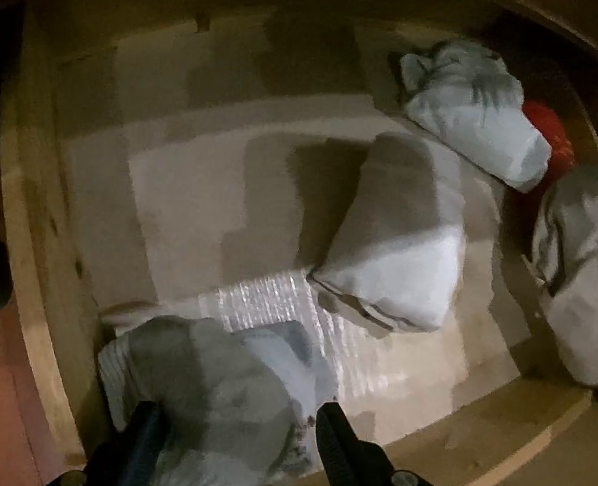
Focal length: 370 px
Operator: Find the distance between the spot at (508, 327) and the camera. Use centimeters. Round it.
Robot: 22
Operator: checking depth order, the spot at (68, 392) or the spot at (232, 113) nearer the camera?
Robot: spot at (68, 392)
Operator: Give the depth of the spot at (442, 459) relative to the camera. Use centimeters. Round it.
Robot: 15
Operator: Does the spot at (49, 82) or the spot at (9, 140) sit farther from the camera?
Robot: spot at (49, 82)
